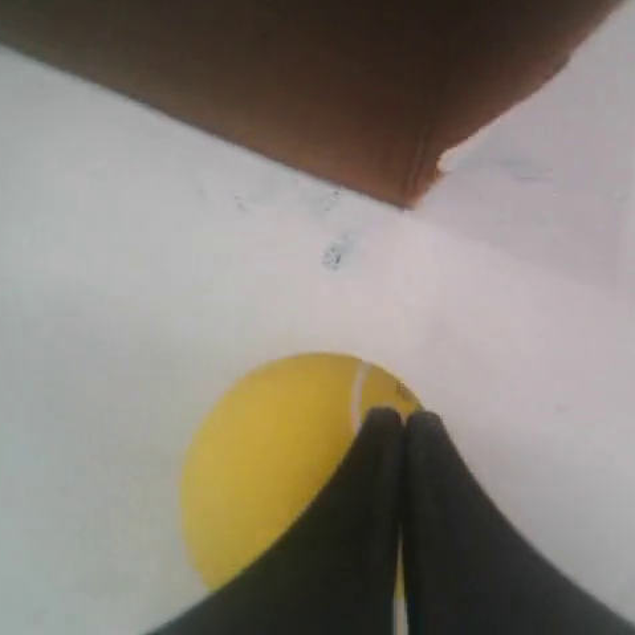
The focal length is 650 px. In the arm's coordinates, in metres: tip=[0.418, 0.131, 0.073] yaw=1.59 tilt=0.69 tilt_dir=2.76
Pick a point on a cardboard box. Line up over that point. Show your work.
Cardboard box: at (349, 90)
Spot straight below the gripper: (323, 463)
Gap right in the picture ≈ 0.003 m
Gap up in the picture ≈ 0.115 m
Picture right, in the arm's axes = (cos(yaw), sin(yaw)) = (cos(1.59), sin(1.59)) = (-0.019, 1.000)
Picture up, in the arm's axes = (-sin(yaw), cos(yaw)) = (-1.000, -0.019)
Move = gap right · picture right + gap up · picture up = 0.003 · (-0.019, 1.000) + 0.115 · (-1.000, -0.019) = (-0.115, 0.001) m
Target = tip + move = (0.418, 0.131) + (-0.115, 0.001) = (0.303, 0.132) m
Distance to move = √((-0.115)² + 0.001²) = 0.115 m
Lined up before moving (within 0.02 m)? 0.115 ≥ 0.02, so no
